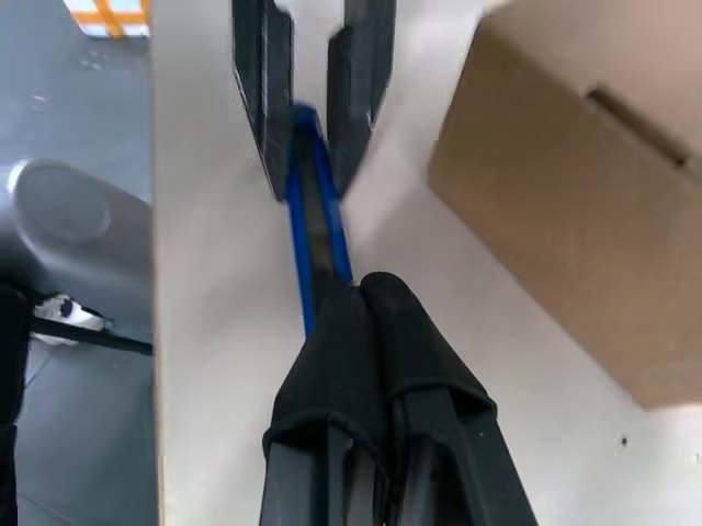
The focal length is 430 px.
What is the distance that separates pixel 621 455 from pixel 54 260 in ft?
1.01

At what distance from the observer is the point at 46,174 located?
280mm

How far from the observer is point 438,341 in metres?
0.07

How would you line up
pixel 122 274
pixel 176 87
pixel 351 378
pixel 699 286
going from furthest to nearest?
pixel 122 274 → pixel 176 87 → pixel 699 286 → pixel 351 378

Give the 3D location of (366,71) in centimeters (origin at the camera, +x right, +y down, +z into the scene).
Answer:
(0.6, -5.2, 11.9)

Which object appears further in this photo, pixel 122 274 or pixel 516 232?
pixel 122 274

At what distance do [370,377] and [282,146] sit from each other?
3.22 inches

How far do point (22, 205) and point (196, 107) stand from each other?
0.17 metres

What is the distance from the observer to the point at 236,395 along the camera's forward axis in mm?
117

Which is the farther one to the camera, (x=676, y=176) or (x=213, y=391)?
(x=213, y=391)

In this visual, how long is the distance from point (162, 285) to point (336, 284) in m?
0.05

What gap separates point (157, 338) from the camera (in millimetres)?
124

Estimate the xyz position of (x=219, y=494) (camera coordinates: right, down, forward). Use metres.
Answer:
(-0.030, 0.058, 0.107)

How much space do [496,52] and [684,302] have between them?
66 millimetres

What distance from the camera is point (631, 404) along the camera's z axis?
118 millimetres

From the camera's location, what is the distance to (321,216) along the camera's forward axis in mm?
134

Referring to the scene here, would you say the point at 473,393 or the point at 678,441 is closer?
the point at 473,393

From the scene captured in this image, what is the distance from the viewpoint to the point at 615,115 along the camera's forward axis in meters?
0.08

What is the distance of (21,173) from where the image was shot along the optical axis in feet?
0.88

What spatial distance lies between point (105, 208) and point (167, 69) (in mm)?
167

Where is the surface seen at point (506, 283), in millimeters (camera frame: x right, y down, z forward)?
(50, 7, 133)

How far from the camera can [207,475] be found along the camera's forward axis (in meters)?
0.11

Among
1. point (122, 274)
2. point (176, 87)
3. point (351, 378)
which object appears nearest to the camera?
point (351, 378)
